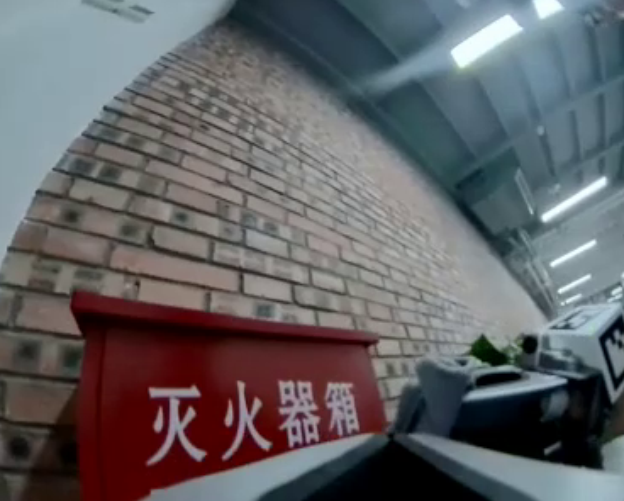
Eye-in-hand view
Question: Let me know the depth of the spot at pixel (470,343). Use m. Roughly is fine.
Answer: about 1.05 m

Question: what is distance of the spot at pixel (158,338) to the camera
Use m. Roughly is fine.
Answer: about 0.21 m

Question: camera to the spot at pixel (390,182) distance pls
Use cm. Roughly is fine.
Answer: about 151 cm

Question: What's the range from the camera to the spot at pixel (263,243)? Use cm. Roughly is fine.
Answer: about 63 cm

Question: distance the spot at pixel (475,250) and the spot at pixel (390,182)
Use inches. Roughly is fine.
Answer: about 55 in

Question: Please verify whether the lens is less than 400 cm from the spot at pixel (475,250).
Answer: yes

